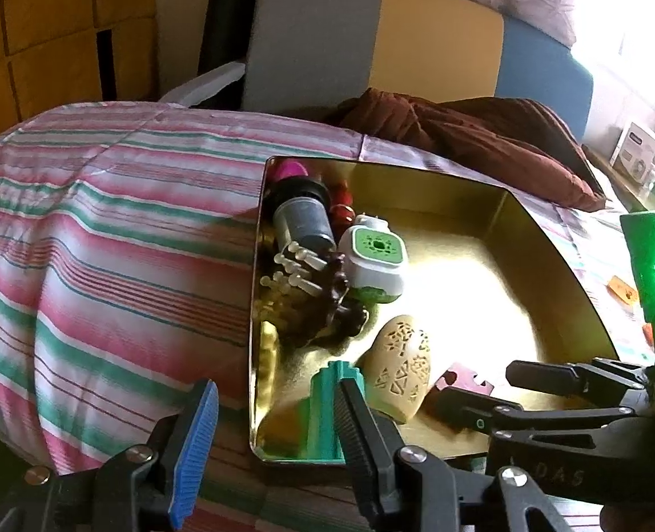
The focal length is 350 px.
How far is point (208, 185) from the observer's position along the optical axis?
0.37m

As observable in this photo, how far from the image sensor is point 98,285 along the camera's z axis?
24.1 centimetres

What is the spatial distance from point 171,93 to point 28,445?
761 millimetres

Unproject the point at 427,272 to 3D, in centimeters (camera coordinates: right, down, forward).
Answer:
(9.2, 0.5, 31.6)

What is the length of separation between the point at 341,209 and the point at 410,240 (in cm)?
8.4

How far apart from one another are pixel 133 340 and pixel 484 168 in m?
0.55

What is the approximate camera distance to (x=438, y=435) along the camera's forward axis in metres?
0.20

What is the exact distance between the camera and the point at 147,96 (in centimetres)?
119.2

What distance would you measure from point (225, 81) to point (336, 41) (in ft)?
1.14

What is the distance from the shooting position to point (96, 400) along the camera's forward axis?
0.17m

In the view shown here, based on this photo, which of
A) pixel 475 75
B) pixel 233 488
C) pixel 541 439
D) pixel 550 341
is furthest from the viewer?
pixel 475 75

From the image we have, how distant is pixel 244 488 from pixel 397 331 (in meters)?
0.13

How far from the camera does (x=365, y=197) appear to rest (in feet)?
1.19

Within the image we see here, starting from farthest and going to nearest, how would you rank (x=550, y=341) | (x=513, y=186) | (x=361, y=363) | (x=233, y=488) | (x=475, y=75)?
(x=475, y=75) > (x=513, y=186) > (x=550, y=341) > (x=361, y=363) > (x=233, y=488)

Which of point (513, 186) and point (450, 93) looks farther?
point (450, 93)

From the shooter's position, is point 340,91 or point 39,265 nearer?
point 39,265

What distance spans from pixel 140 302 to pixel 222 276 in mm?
69

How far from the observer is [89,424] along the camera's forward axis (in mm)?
159

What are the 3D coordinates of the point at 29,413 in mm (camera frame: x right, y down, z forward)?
(-191, 94, 151)

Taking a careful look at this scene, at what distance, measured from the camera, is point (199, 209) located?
1.090 feet

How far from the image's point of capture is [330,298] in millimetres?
188

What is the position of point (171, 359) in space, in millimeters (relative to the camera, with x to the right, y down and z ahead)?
(-100, 61, 206)
